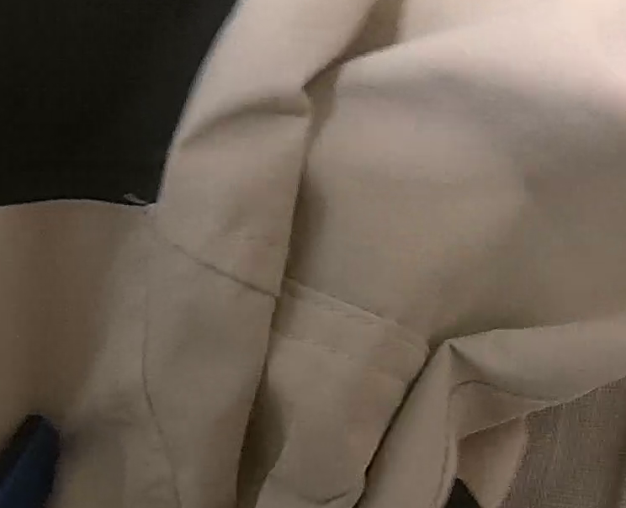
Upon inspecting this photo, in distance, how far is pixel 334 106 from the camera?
8.2 centimetres

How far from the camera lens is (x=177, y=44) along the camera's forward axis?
0.084m

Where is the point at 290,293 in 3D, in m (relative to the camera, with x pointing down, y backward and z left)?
(0.007, -0.088, 0.004)

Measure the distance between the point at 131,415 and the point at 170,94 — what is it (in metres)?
0.059

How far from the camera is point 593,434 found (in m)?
0.104

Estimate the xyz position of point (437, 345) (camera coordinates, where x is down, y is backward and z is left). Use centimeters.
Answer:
(1.5, -8.6, -2.2)

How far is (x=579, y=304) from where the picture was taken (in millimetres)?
82

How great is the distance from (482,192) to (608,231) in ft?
0.077

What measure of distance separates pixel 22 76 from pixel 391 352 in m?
0.080

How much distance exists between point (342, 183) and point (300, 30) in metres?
0.026

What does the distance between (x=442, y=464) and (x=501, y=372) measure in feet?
0.059

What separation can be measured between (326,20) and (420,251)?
4.0cm

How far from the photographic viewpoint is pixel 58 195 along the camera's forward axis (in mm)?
85

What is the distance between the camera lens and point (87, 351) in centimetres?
9.1

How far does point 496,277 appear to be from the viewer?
83 millimetres

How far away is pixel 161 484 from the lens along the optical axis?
8.7 cm

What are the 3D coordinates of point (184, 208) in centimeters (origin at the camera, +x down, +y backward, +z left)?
(-0.8, -8.2, 2.1)

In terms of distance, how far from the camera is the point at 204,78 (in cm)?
8.2
